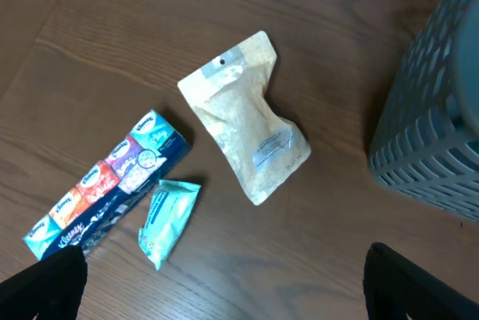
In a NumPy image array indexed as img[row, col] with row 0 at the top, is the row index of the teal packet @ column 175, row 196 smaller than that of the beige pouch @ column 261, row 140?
no
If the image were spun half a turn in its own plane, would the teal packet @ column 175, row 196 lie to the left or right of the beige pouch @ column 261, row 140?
right
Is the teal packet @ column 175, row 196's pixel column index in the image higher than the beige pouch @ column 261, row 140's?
no
